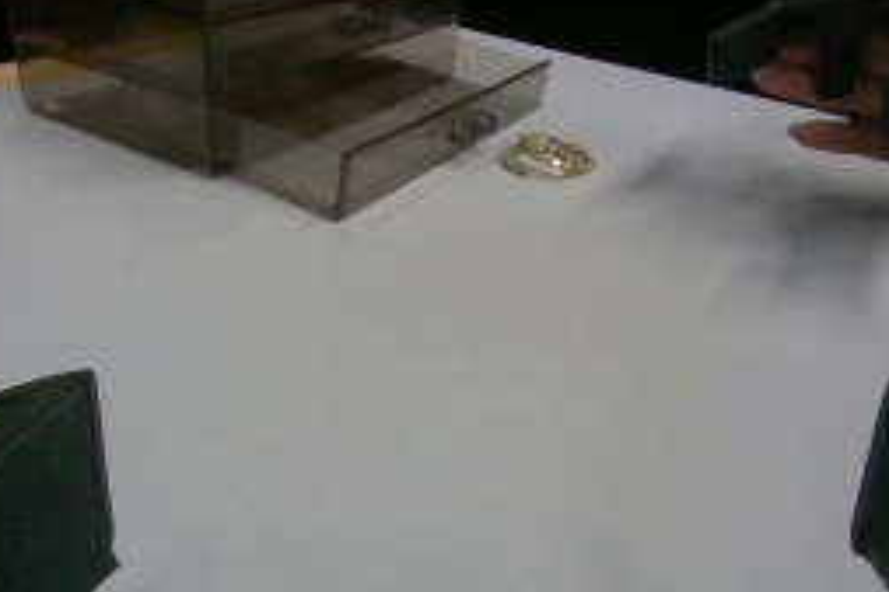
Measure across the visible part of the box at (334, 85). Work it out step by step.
Real span ≈ 29.4 cm
Opposite edges: (22, 85), (544, 85)
Span in the image = 544 − 22 = 522 px
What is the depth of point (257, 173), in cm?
35.2
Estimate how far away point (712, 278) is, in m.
0.33
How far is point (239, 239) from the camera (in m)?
0.31
